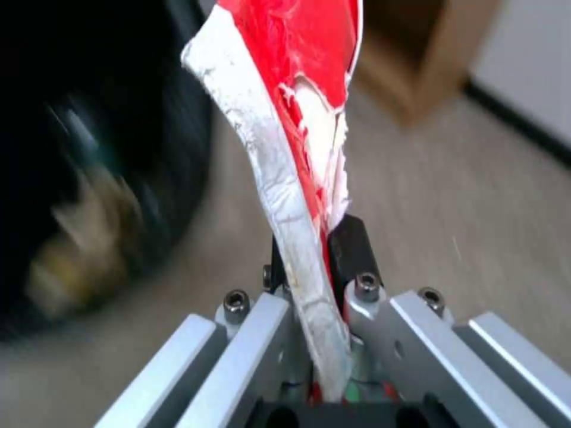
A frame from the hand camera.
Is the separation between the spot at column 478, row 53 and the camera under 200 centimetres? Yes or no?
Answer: Yes
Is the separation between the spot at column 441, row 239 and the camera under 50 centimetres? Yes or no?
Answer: No
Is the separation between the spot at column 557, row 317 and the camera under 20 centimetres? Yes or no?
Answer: No
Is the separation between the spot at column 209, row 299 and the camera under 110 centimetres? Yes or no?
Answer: Yes
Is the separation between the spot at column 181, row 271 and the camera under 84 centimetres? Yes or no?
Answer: Yes
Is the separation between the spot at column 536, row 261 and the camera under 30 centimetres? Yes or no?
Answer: No
